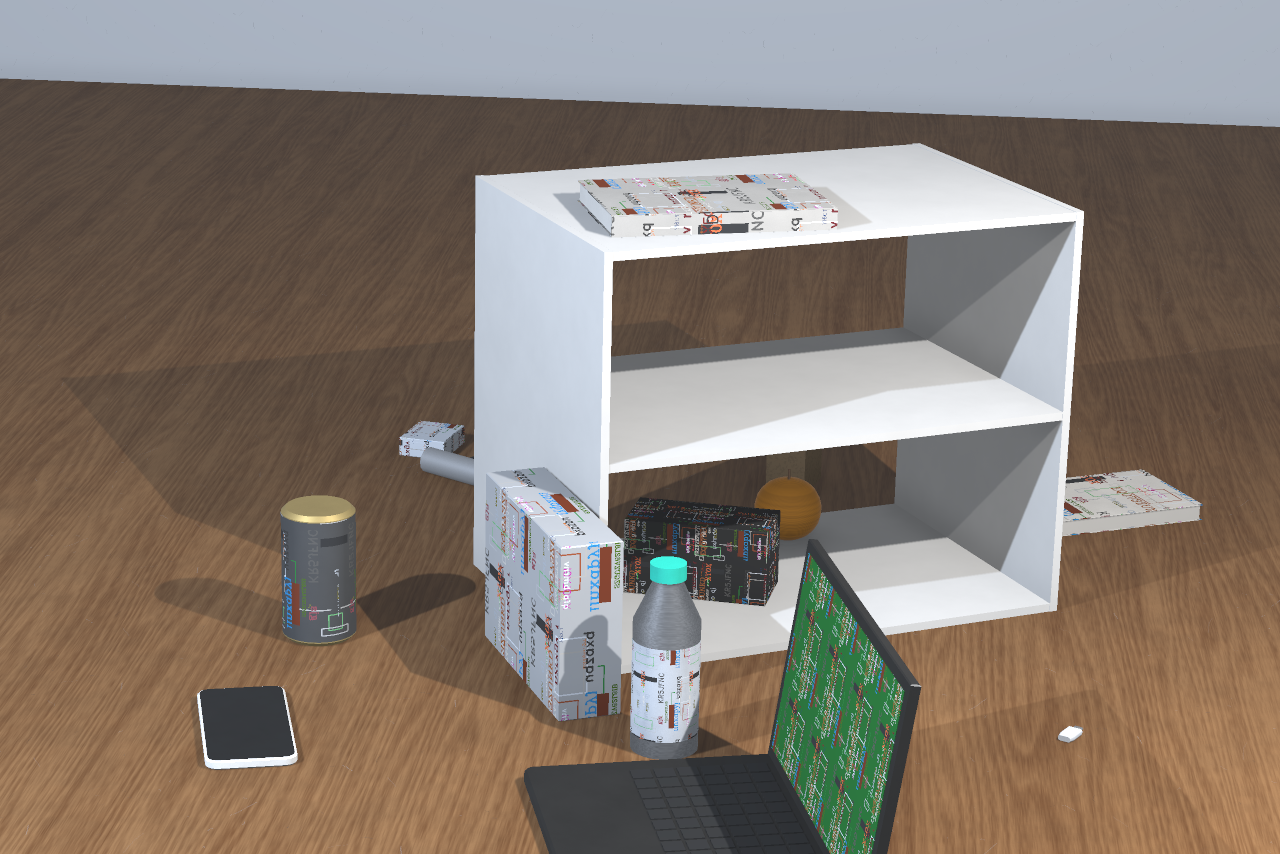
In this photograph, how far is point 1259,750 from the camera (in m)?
2.45

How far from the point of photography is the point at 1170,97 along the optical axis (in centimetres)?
493.1

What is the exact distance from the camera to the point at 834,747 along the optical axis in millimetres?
2220

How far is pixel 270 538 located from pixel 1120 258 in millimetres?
1574

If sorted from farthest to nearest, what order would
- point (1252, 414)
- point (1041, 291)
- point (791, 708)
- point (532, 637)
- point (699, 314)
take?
point (699, 314), point (1252, 414), point (1041, 291), point (532, 637), point (791, 708)

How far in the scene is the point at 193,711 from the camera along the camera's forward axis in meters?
2.48

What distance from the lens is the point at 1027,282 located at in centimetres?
272.7

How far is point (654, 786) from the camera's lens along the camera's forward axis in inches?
91.66

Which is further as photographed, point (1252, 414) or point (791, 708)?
point (1252, 414)

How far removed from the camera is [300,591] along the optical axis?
8.569 ft

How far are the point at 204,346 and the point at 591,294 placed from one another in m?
1.15

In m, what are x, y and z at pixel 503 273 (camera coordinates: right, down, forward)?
(-0.124, -0.139, 2.683)

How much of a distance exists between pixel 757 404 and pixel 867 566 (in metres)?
0.23

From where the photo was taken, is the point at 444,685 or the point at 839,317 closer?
the point at 444,685

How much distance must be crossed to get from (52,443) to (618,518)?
64.1 centimetres

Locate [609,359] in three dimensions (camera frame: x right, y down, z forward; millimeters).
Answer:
(-26, -57, 2489)

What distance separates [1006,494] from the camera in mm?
2802

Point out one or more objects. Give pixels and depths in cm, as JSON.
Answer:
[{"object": "book", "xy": [1123, 503], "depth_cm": 300.1}, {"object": "box", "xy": [554, 593], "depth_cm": 245.9}]
